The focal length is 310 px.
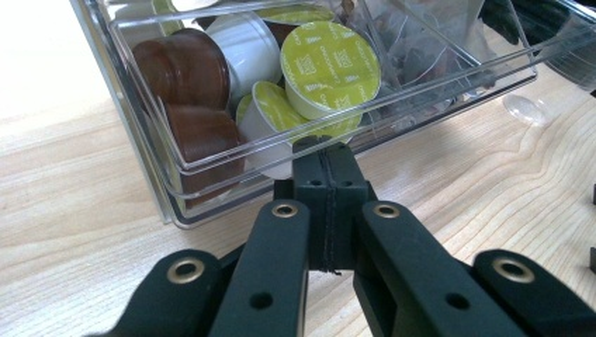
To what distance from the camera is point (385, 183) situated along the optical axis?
0.237m

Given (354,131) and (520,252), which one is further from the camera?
(520,252)

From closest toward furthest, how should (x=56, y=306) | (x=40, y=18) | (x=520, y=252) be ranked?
(x=56, y=306) < (x=520, y=252) < (x=40, y=18)

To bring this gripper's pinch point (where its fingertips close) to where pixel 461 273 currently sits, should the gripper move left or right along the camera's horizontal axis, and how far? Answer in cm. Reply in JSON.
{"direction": "right", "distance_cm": 2.1}

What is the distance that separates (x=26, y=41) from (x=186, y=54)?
0.217m

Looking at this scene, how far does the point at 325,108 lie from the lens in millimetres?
146

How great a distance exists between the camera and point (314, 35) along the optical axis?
6.20 inches

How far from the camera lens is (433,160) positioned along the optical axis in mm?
260

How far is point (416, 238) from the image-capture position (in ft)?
0.222

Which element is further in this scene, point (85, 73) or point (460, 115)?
point (460, 115)

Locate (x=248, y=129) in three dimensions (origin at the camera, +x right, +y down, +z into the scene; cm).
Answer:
(-2.5, -1.9, 15.0)

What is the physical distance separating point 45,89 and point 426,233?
28.7 cm

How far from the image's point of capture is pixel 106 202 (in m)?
0.190

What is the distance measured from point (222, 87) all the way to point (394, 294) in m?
0.130

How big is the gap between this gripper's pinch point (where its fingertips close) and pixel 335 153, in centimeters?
1.0

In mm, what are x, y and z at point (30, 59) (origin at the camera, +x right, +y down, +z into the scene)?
(-218, -89, 247)

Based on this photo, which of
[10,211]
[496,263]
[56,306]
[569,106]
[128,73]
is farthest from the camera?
[569,106]

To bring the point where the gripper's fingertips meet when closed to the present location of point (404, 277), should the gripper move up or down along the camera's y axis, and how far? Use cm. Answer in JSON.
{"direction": "down", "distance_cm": 1.8}

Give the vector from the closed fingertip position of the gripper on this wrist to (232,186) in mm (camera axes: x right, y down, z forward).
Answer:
(-39, 6, 23)

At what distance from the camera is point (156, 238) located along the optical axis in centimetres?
18.3

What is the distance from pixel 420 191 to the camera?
0.780 feet

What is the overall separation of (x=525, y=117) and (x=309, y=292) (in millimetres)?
296

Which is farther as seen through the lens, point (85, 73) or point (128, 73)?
point (85, 73)

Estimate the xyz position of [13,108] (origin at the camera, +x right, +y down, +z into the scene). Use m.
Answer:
(-0.204, -0.043, 0.218)

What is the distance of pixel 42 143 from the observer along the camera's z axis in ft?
0.674

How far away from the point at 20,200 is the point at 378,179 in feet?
0.776

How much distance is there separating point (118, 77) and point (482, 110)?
0.327 meters
